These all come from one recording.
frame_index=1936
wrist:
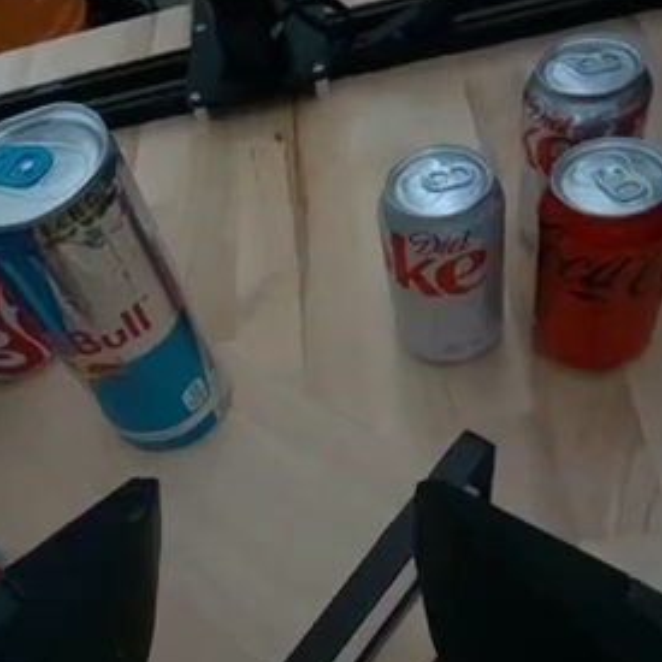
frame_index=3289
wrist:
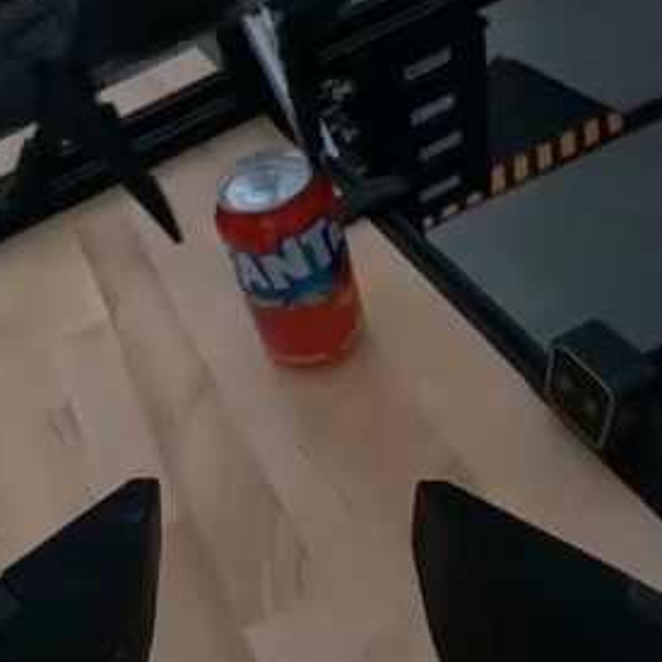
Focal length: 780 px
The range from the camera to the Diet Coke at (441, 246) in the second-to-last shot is thirty-nine centimetres.
